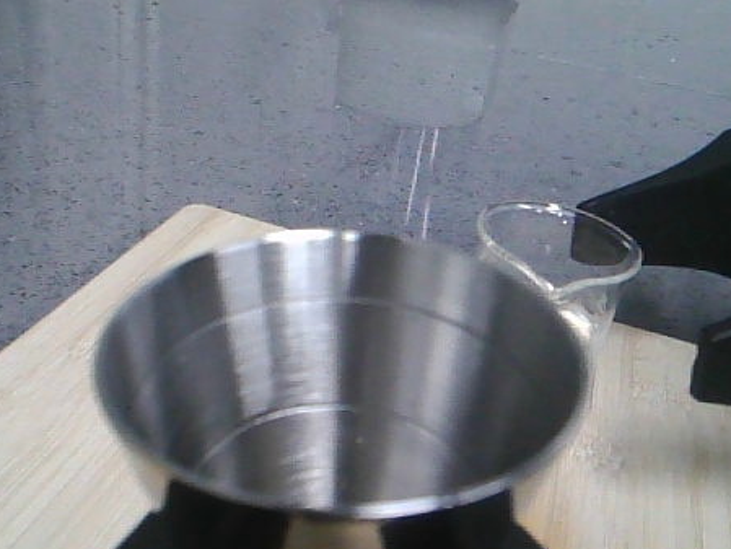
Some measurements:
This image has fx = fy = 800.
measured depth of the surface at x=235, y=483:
10 cm.
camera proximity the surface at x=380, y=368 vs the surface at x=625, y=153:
The surface at x=380, y=368.
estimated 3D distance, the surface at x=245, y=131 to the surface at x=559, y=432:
44 cm.
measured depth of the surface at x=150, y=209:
39 cm.
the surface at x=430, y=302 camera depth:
10 cm.
